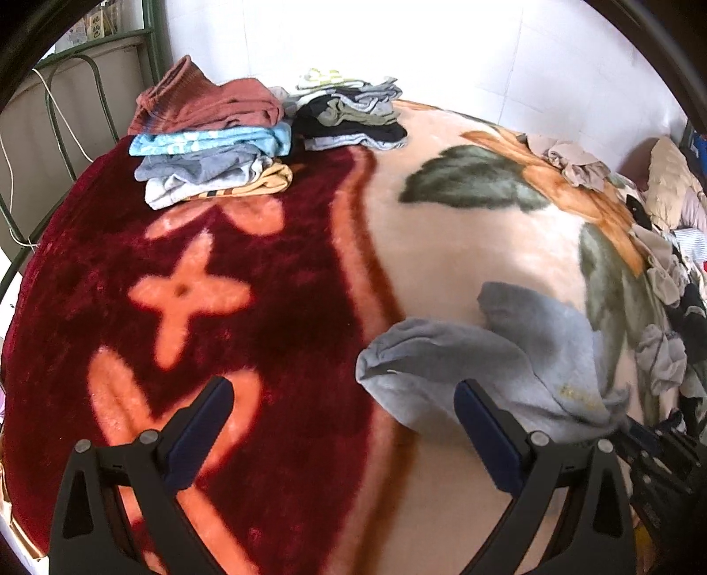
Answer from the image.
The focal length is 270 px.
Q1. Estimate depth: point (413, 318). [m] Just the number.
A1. 0.149

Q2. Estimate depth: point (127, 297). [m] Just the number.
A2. 0.162

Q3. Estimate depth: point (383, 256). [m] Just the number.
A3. 0.185

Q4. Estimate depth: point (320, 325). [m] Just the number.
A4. 0.161

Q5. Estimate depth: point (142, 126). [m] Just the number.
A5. 0.142

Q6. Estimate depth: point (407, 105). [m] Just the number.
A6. 0.434

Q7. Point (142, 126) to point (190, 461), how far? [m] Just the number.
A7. 0.241

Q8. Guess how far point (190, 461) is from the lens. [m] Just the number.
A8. 0.066

